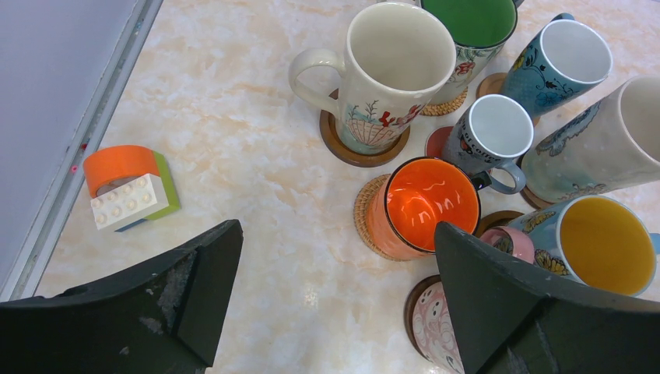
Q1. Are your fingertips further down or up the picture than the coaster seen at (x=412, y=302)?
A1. The fingertips are further up in the picture.

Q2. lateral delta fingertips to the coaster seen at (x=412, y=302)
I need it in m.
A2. For the coaster seen at (x=412, y=302): 0.080 meters right.

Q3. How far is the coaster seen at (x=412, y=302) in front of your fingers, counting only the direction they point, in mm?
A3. 53 millimeters or so.

